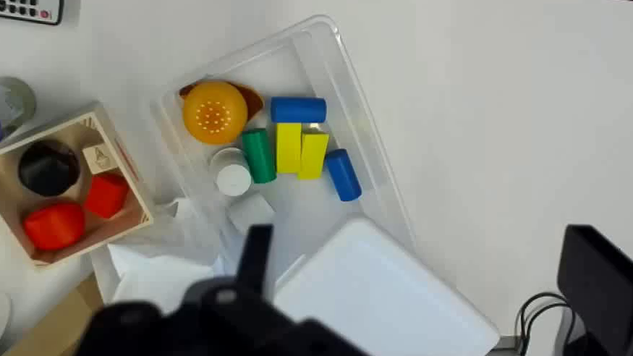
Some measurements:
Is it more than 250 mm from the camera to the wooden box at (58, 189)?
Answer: yes
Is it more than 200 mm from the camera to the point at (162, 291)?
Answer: yes
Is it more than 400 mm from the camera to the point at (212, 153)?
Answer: yes
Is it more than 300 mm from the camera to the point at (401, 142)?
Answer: yes
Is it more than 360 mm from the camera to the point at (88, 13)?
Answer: yes
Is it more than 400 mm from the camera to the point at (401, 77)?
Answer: yes
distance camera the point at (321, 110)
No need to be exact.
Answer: The camera's distance to the point at (321, 110) comes out to 594 mm.
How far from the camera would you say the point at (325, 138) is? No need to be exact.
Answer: In this image, the depth of the point at (325, 138) is roughly 601 mm.
